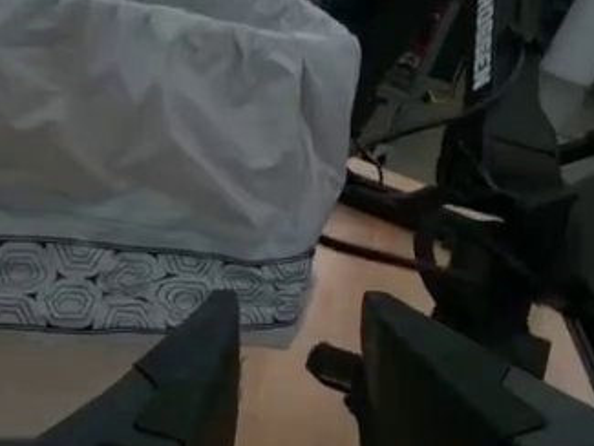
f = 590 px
- How far into the scene is point column 477, row 119, counting from the camera? (in meters)
- Somewhere near 0.417 m.
- Guess how far point column 61, row 211 is from the lens. (in meters)
- 0.218 m or so.
- which of point column 185, row 21 and point column 479, row 244 does the camera see from farther away
- Point column 479, row 244 is more distant.
